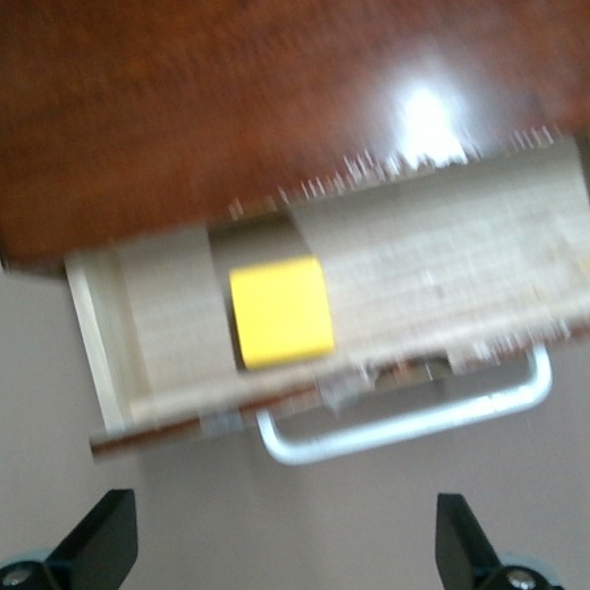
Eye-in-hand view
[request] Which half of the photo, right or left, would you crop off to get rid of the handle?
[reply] right
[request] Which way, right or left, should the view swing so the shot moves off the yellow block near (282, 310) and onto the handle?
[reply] right
